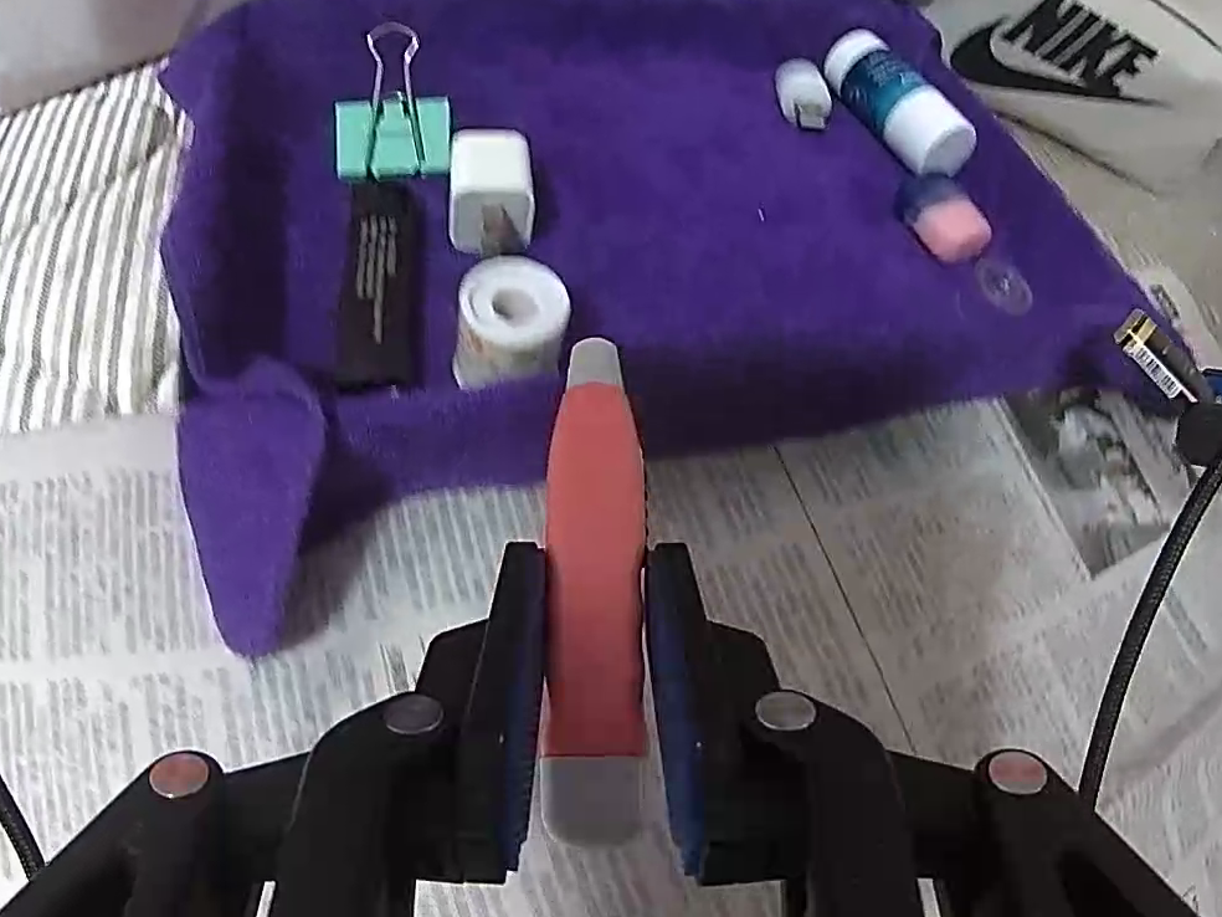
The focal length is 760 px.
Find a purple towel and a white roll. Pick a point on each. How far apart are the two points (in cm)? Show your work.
Purple towel: at (760, 286), depth ≈ 25.7 cm
White roll: at (512, 302), depth ≈ 20.1 cm
Difference in the image plane ≈ 8.0 cm
Depth difference = 25.7 - 20.1 = 5.6 cm
Total distance = sqrt(difference in the image plane^2 + depth difference^2) = sqrt(8.0^2 + 5.6^2) = 9.8 cm
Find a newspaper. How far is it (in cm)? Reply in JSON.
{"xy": [946, 572], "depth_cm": 20.8}
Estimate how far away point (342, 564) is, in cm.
18.2
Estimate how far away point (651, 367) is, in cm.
18.9
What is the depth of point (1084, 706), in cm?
18.3
